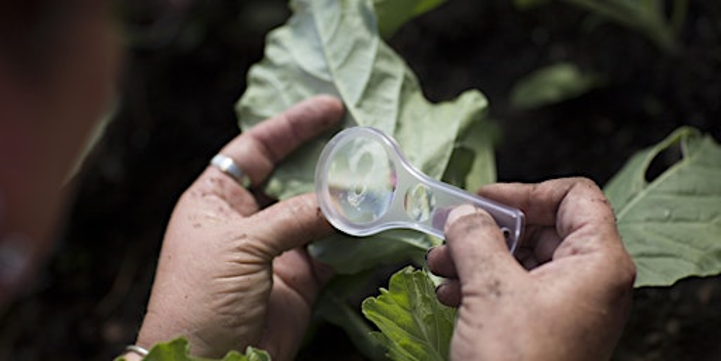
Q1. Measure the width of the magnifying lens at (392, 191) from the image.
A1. 1.6in

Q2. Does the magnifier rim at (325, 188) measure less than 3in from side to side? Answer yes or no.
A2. Yes

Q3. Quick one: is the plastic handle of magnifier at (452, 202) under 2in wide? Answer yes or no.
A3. Yes

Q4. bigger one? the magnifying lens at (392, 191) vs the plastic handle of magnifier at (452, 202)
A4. The magnifying lens

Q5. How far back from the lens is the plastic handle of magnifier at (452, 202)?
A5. 27.7in

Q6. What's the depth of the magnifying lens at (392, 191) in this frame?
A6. 28.8in

